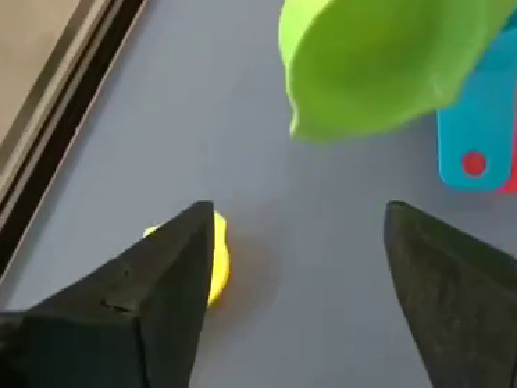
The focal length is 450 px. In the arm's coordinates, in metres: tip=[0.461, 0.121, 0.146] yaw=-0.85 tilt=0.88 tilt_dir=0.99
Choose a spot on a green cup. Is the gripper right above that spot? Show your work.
Green cup: pixel (395, 27)
Spot straight below the gripper: (367, 306)
Error right in the picture ≈ 0.031 m
Error up in the picture ≈ 0.061 m
Picture right, in the arm's axes = (cos(yaw), sin(yaw)) = (cos(-0.85), sin(-0.85)) = (0.660, -0.751)
Picture up, in the arm's axes = (-sin(yaw), cos(yaw)) = (0.751, 0.660)
Move = error right * picture right + error up * picture up = 0.031 * (0.660, -0.751) + 0.061 * (0.751, 0.660) = (0.066, 0.017) m
Target = tip + move = (0.461, 0.121) + (0.066, 0.017) = (0.527, 0.138) m
Length of the move = sqrt(0.066^2 + 0.017^2) = 0.068 m
Lined up (within 0.02 m)? 0.068 >= 0.02, so no
